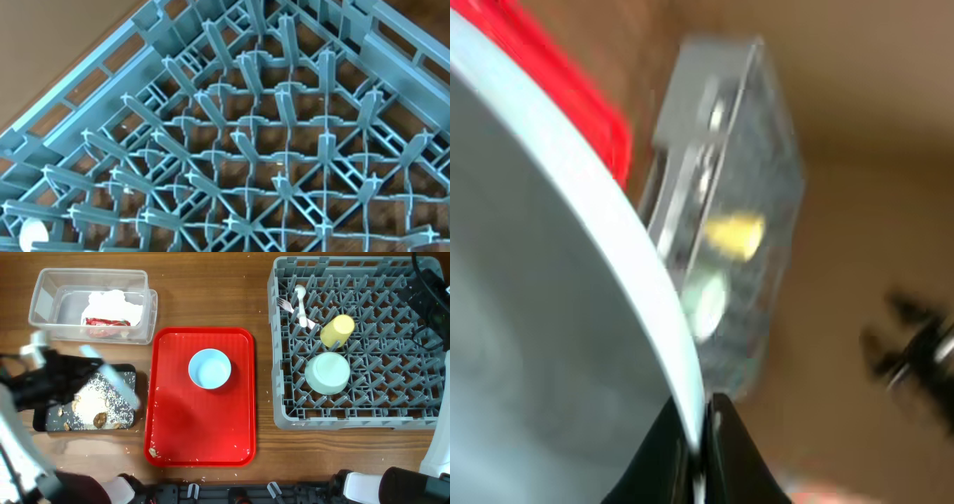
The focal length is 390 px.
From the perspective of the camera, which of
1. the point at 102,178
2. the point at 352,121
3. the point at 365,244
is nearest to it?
the point at 365,244

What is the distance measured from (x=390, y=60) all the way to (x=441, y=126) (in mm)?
83

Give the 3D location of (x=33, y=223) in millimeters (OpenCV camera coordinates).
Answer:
(-209, 107, 421)

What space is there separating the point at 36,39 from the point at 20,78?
0.185 feet

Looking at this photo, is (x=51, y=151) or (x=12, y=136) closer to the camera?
(x=12, y=136)

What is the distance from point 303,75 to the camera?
432 mm

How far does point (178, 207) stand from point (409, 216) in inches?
8.82

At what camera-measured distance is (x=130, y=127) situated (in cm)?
46.6

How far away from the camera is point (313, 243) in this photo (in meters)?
0.370

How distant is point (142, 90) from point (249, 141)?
0.510 feet

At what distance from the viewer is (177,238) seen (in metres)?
0.400

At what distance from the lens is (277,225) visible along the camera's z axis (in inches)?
15.16

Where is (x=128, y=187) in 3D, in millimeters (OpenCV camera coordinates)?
(-109, 69, 438)

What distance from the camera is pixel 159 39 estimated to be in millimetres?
432

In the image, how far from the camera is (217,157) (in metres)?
0.417

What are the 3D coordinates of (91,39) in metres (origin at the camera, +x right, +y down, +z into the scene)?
(-0.175, -0.113, 0.521)

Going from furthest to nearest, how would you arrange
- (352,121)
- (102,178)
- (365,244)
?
(102,178)
(352,121)
(365,244)

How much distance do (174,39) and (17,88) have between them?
0.214m

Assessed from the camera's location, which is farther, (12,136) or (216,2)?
(216,2)

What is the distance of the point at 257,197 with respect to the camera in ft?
1.309

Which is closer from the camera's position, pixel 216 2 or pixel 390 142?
pixel 390 142

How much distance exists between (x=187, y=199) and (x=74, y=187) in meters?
0.135

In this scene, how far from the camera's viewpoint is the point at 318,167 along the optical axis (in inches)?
15.42
